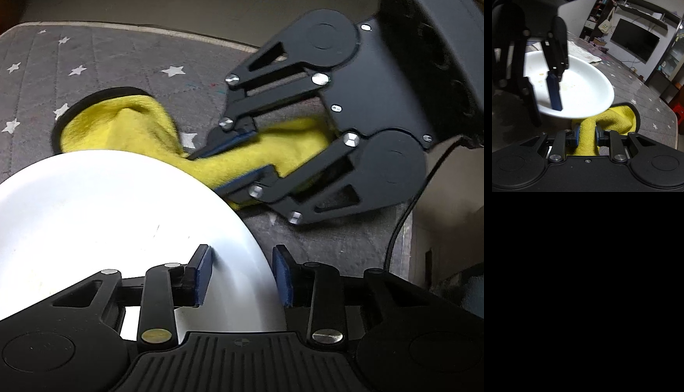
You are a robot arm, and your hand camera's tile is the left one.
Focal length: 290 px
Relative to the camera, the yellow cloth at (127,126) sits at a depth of 19.7cm.
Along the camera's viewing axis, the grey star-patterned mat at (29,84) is 27.5cm out.
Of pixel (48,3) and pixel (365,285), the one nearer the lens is pixel (365,285).
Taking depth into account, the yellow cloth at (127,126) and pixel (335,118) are 14.4cm apart.
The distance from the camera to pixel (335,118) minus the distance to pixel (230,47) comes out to -17.8cm.
